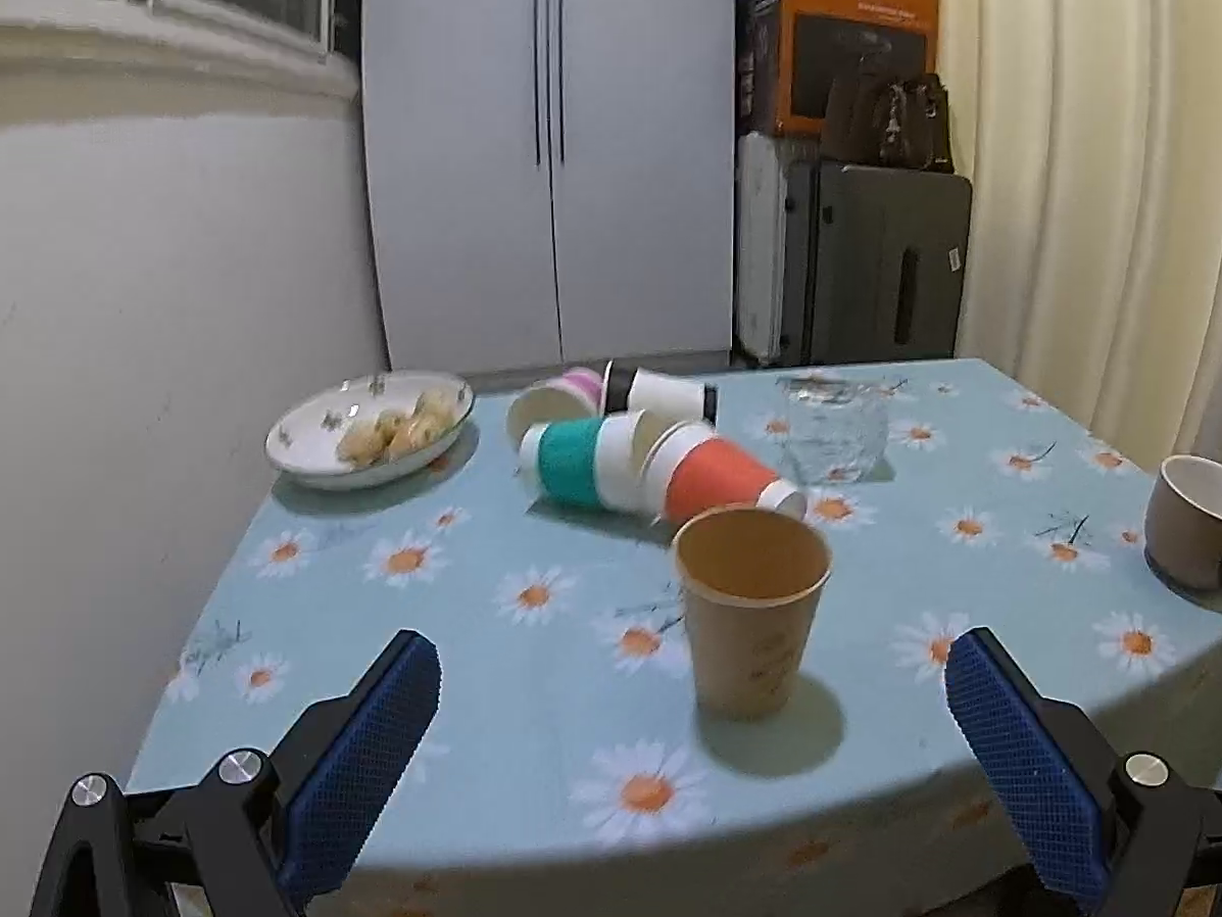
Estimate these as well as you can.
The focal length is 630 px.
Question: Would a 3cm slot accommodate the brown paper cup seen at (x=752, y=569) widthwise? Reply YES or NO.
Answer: NO.

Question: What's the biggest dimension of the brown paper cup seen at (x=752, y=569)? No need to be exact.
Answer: 10cm.

